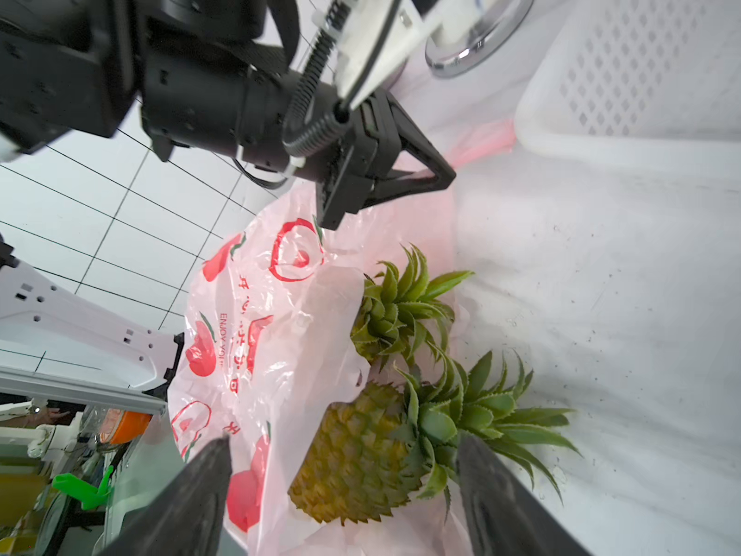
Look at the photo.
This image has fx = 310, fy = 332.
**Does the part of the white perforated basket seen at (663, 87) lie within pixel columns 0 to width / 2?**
no

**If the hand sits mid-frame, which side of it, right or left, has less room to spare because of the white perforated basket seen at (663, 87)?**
right

